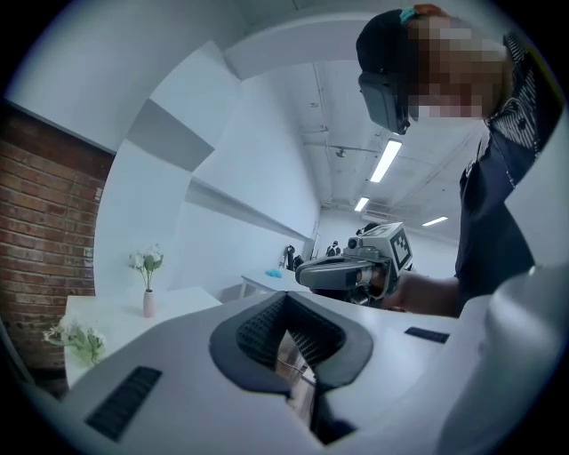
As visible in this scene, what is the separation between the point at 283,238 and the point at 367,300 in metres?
2.126

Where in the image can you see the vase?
[149,305]

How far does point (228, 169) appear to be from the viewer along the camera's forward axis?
2.754 ft

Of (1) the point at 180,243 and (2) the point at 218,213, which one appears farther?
(2) the point at 218,213

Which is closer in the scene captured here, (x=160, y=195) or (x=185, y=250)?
(x=160, y=195)

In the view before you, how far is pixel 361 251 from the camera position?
202mm

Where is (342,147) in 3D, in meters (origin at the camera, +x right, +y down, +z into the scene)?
(0.917, -1.233, 1.830)

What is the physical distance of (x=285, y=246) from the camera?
249.2cm

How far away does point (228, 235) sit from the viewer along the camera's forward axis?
1158mm

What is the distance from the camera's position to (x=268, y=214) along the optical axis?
57.12 inches

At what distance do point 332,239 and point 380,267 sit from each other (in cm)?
414.0

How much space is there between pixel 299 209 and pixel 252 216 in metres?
1.083

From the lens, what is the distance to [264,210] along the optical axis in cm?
135.4

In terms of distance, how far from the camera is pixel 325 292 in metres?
0.185

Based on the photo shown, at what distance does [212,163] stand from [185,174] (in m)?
0.195

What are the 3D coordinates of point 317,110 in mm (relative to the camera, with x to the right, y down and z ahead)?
(410, -1397, 1309)

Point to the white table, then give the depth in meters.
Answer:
(191, 299), 0.622 meters

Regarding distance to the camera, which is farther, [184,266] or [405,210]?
[405,210]

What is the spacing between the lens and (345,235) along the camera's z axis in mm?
3980
